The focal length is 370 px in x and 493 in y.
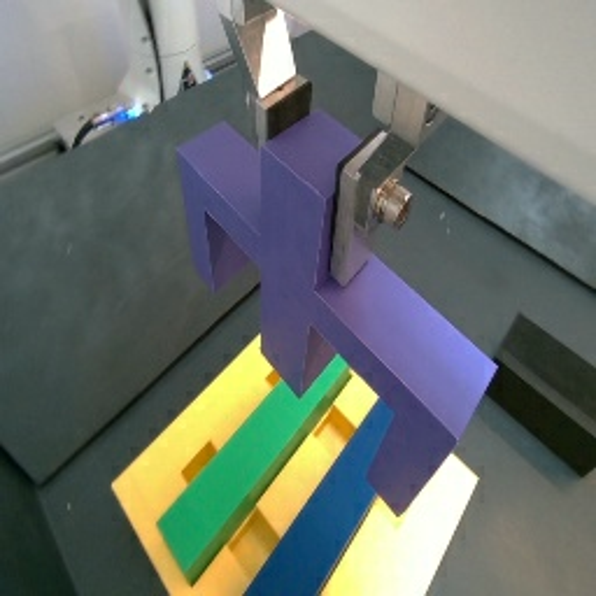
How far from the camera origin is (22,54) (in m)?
0.728

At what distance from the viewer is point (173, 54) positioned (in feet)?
1.750

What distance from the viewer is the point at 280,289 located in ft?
0.526

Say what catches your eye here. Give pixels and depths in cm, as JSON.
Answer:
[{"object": "long blue bar", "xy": [324, 531], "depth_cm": 27.4}, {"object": "long green bar", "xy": [257, 466], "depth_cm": 29.9}, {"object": "board", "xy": [187, 466], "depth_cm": 32.8}]

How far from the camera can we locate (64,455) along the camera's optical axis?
14.56 inches

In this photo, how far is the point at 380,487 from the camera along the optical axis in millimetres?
171

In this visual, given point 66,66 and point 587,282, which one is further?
point 66,66

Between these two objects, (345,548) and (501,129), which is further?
(345,548)

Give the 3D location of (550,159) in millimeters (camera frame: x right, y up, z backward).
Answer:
(44, 18, -61)

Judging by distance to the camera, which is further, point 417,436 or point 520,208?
point 520,208

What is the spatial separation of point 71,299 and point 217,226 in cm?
25.8

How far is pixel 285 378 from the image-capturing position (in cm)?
20.0

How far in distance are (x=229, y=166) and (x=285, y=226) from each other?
56 millimetres

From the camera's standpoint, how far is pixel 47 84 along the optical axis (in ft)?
2.553

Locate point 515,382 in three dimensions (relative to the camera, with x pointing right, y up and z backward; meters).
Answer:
(0.246, -0.068, -0.395)

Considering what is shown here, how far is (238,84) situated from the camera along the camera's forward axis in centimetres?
48.9

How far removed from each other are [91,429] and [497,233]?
604mm

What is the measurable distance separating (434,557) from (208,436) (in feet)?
0.681
